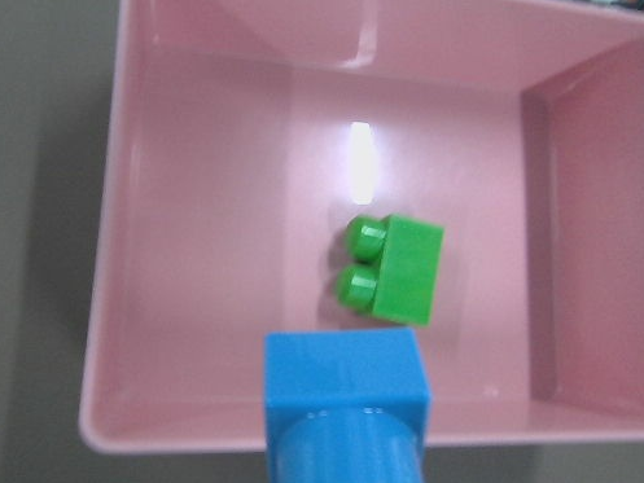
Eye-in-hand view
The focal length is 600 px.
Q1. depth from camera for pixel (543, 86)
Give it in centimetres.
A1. 45.8 centimetres

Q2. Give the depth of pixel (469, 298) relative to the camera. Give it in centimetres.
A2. 43.0 centimetres

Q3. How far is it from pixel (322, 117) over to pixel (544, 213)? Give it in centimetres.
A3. 18.3 centimetres

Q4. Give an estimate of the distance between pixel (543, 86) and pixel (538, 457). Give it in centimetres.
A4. 26.9 centimetres

